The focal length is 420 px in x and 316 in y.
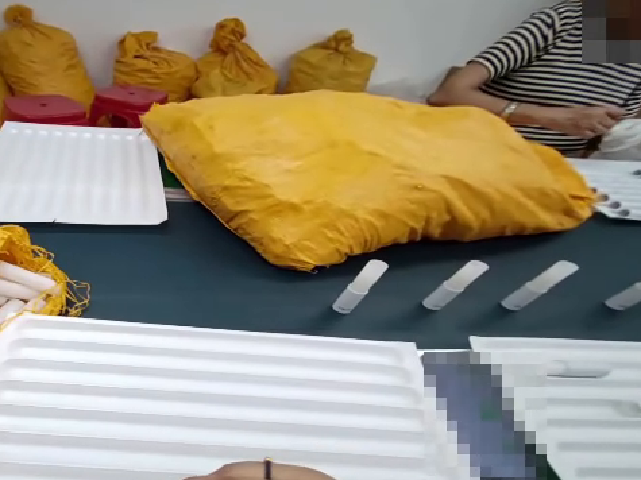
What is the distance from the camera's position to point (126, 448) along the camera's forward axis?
291 millimetres

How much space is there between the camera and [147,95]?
186.5 centimetres

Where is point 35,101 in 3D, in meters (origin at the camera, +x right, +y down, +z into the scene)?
(-1.058, -0.723, 1.494)

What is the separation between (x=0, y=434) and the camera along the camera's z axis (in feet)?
0.832

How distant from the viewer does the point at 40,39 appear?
1758 mm

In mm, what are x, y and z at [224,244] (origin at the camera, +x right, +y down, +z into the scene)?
(-139, 6, 636)

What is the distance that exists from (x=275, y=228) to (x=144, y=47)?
1962 millimetres

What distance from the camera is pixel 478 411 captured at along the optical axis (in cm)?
47.7

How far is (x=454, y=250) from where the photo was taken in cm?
82.5

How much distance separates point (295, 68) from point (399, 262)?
6.639 ft

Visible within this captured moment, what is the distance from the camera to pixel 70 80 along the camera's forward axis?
1.850 meters

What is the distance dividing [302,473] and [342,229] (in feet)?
1.477

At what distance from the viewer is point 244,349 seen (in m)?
0.418

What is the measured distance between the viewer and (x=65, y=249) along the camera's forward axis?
51.7cm

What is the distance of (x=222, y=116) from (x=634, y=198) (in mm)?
909

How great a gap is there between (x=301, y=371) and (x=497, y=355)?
0.252m

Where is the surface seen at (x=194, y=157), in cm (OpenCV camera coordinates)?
(-19.1, -17.1, 66.5)
